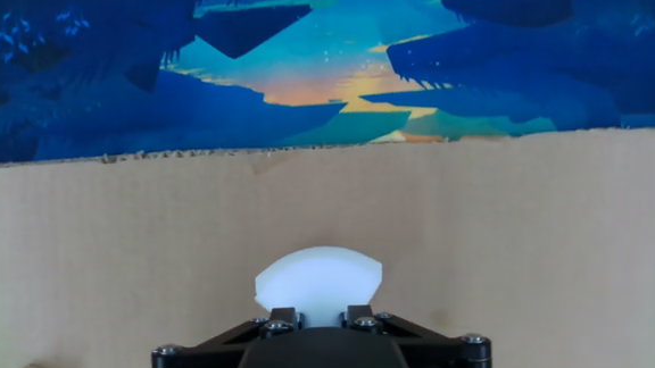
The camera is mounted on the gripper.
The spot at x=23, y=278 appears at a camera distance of 29.6 cm.
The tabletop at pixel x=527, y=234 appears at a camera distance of 31.4 cm.
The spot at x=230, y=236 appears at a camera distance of 30.5 cm.
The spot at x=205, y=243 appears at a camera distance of 30.4 cm.
